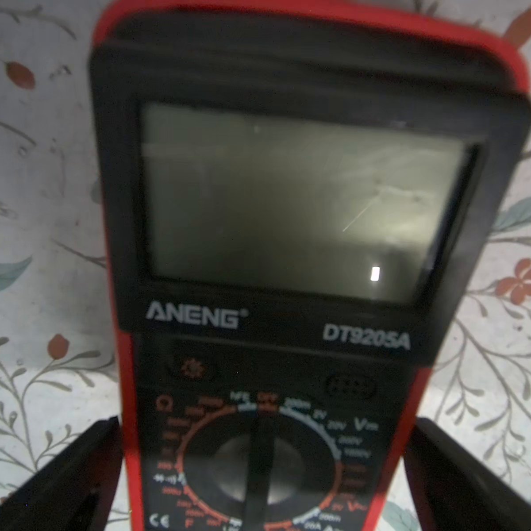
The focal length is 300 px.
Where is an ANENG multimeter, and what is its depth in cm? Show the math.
Position in the image: (239, 271)
Opposite edges: (109, 265), (474, 265)
Span in pixels = 474 − 109 = 365 px
True span ≈ 8.1 cm
Distance = focal length × true span ÷ span in pixels = 300 × 8.1 ÷ 365 = 6.7 cm
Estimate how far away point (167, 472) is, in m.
0.088
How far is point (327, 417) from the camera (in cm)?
8.0
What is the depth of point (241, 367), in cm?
7.5
